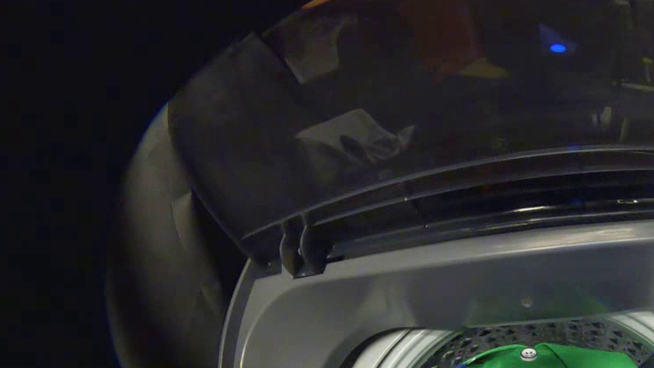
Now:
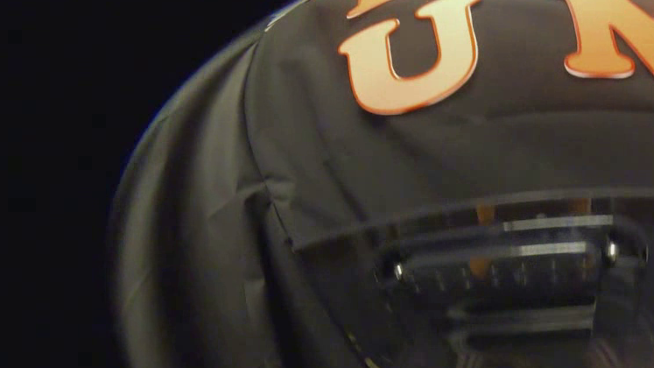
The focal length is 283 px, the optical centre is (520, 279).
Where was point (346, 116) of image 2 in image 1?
out of view
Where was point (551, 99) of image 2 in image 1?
out of view
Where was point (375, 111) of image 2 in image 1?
out of view
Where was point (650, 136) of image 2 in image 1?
out of view
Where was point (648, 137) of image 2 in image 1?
out of view
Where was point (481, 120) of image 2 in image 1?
out of view
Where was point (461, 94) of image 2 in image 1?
out of view
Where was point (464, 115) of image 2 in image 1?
out of view
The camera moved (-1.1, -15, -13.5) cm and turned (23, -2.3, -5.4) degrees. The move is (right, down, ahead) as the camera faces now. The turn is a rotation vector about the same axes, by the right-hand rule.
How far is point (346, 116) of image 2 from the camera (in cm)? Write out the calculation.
Match in image 1: out of view, so can't triangulate
Depth ≈ 42.2 cm
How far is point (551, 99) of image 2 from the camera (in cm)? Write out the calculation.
Match in image 1: out of view, so can't triangulate
Depth ≈ 38.6 cm
